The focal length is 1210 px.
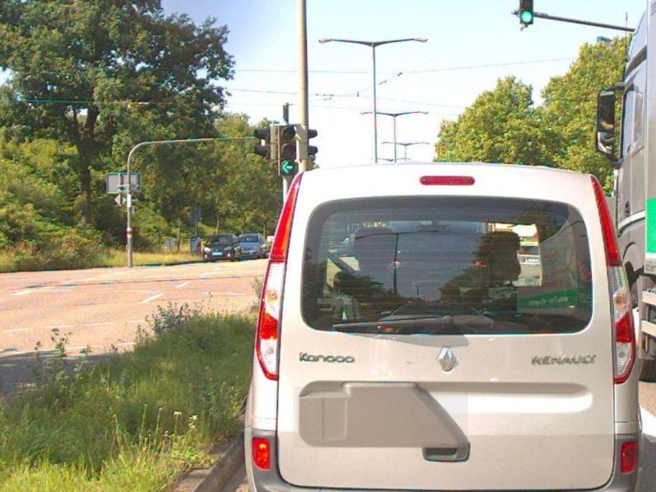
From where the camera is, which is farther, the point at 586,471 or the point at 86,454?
the point at 86,454

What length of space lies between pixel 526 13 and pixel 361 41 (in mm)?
36767

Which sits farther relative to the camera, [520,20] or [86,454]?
[520,20]

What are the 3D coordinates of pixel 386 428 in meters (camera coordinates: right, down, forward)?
(0.25, 0.73, 5.11)

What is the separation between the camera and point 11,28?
71.5 metres

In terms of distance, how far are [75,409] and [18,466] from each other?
5.99 ft

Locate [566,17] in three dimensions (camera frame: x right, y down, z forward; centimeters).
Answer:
(470, -429, 2363)

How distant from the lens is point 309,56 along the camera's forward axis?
2354 centimetres

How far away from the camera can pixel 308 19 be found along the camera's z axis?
77.0 ft

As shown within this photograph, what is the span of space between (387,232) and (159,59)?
6871 centimetres

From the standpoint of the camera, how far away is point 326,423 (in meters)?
4.93

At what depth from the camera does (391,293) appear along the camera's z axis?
266 inches

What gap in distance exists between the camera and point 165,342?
1331 centimetres

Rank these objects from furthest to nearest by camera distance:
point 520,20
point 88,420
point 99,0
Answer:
point 99,0
point 520,20
point 88,420

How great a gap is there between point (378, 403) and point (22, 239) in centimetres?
4771

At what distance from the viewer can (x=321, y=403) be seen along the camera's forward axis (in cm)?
504

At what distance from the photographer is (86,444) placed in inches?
267

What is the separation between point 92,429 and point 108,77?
6540 cm

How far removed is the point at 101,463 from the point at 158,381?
3.28m

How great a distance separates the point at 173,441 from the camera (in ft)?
24.6

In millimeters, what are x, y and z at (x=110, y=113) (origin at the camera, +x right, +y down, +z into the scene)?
(-11773, -6870, 67059)

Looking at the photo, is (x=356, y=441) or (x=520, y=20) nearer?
(x=356, y=441)

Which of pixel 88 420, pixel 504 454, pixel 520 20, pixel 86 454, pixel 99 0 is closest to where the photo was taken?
pixel 504 454
